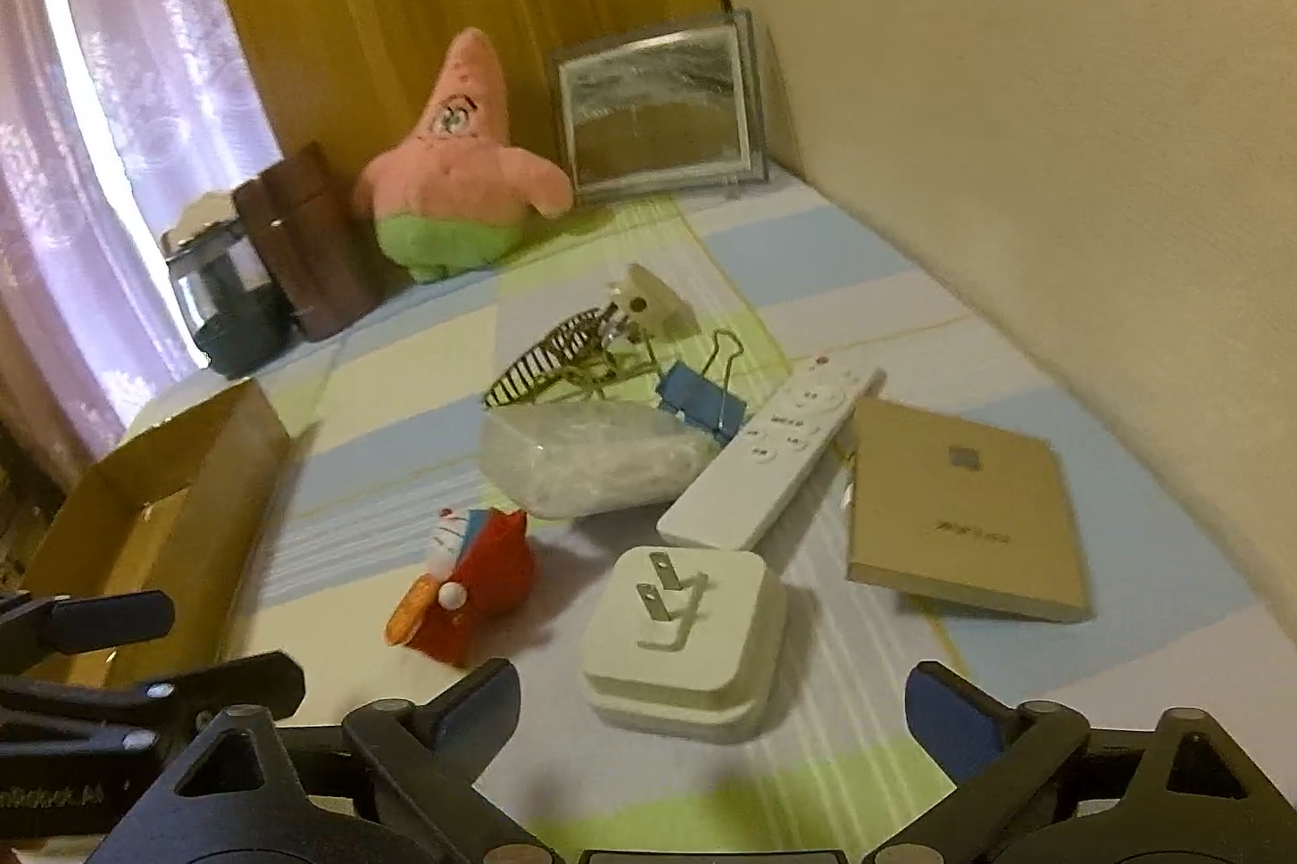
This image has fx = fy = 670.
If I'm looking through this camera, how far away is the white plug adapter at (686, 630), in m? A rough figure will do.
0.21 metres.
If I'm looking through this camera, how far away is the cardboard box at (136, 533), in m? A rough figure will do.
0.41 metres.
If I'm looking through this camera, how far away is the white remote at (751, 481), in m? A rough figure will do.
0.27 metres.
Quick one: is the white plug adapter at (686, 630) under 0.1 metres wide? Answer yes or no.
Yes.
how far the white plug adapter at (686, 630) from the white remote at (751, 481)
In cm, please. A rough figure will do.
8 centimetres.
